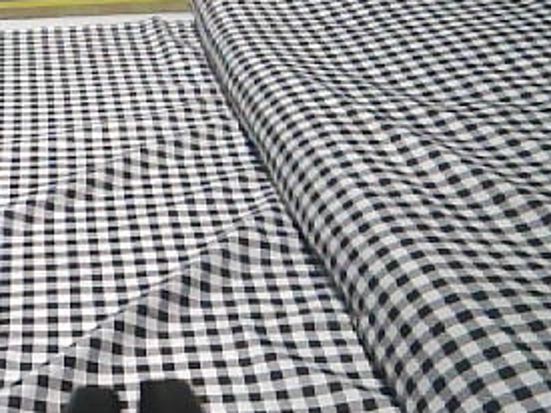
Relative to the camera, the spot at (305, 225) sits at a depth of 93.5 cm.
Comparing how far the spot at (469, 219) and the spot at (11, 177) are from the camera, the farther is the spot at (11, 177).
The distance between the lens and the spot at (23, 167) is 105.9 cm.
The distance from the spot at (23, 167) to the spot at (11, 177) is 2.4 cm.
The estimated depth of the spot at (287, 61) from the camera is 115.9 cm.
